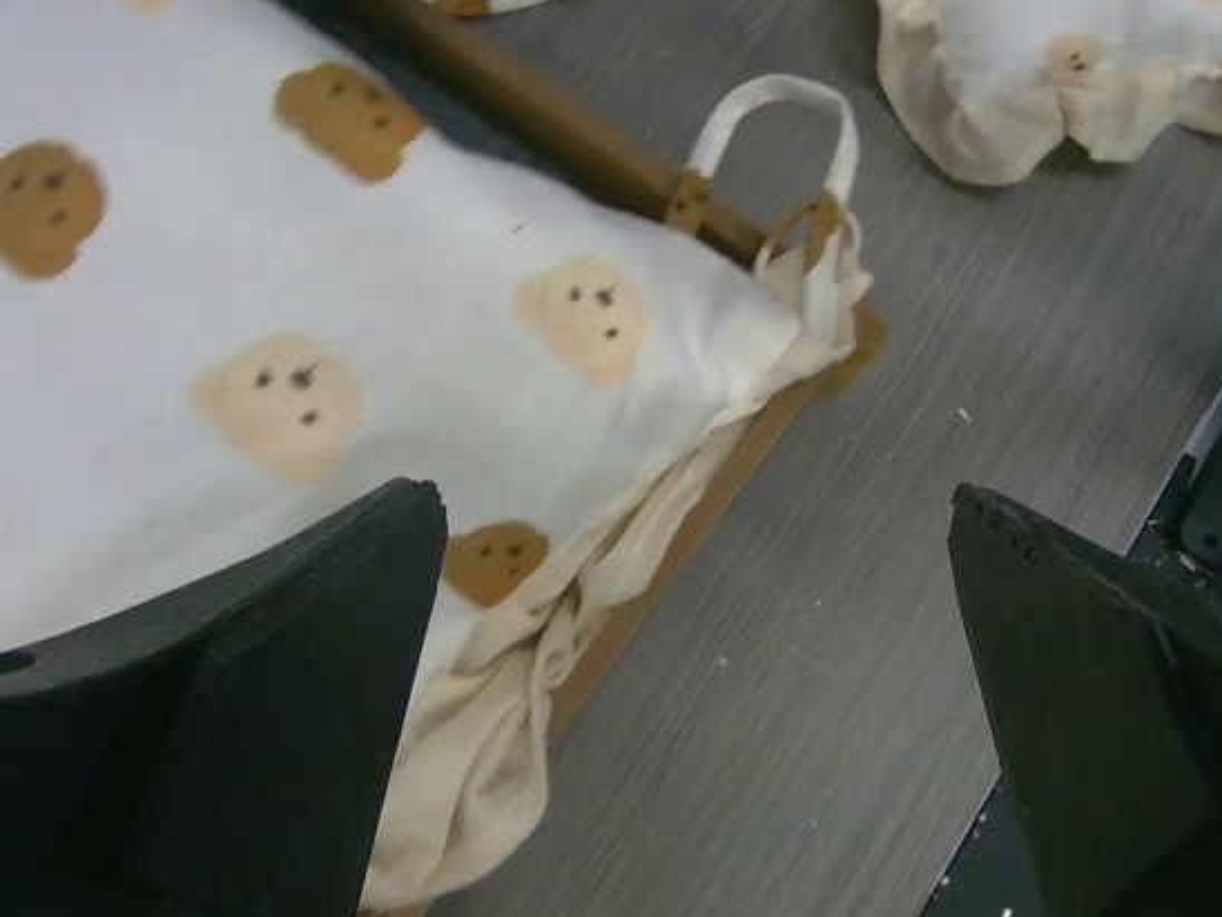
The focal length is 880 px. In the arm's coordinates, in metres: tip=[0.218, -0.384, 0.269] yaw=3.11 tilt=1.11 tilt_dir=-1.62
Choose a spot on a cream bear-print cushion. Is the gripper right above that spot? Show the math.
Cream bear-print cushion: pixel (1098, 1)
Going straight down, the gripper lands at: (691, 554)
Offset right in the picture: about 0.181 m
Offset up in the picture: about 0.244 m
Picture right, in the arm's axes = (cos(yaw), sin(yaw)) = (cos(3.11), sin(3.11)) = (-1.000, 0.032)
Picture up, in the arm's axes = (-sin(yaw), cos(yaw)) = (-0.032, -1.000)
Move = offset right * picture right + offset up * picture up = 0.181 * (-1.000, 0.032) + 0.244 * (-0.032, -1.000) = (-0.189, -0.238) m
Goal = tip + move = (0.218, -0.384) + (-0.189, -0.238) = (0.029, -0.622) m
Distance to move = sqrt((-0.189)^2 + (-0.238)^2) = 0.304 m
Lined up (within 0.02 m)? 0.304 >= 0.02, so no
